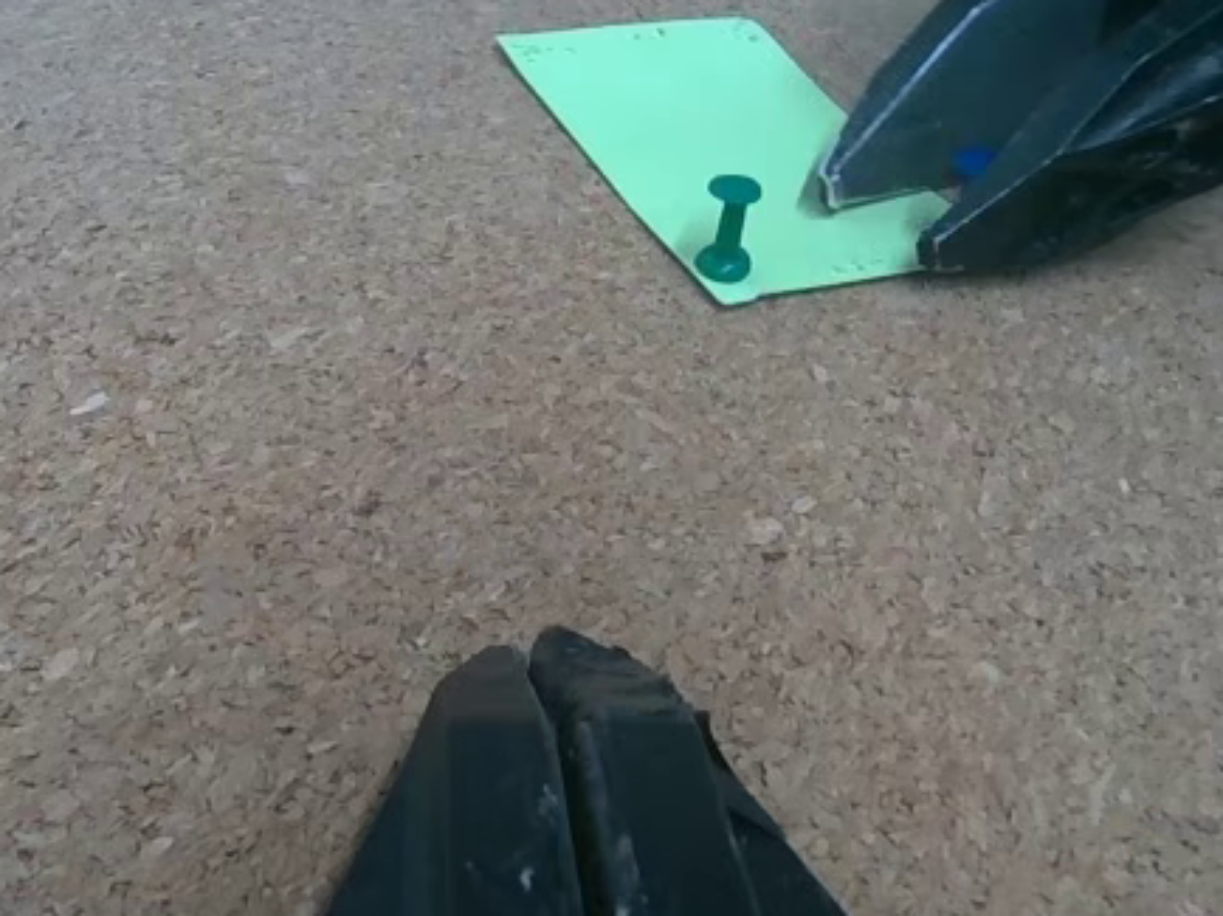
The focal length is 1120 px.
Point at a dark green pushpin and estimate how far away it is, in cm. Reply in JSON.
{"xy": [722, 263], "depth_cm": 15.1}
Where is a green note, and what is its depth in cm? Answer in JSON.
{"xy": [674, 108], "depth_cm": 18.0}
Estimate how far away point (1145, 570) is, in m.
0.125
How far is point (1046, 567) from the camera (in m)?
0.123
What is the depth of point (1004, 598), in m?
0.120
